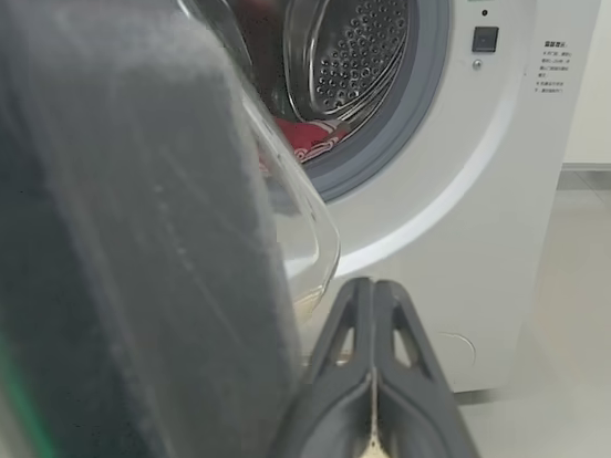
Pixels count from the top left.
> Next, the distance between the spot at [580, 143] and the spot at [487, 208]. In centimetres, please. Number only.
75.1
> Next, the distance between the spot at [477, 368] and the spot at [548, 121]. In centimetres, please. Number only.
31.8
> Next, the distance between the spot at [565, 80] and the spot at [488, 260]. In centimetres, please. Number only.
19.4
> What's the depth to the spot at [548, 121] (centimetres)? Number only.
46.3
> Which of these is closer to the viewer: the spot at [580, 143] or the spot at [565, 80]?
spot at [565, 80]
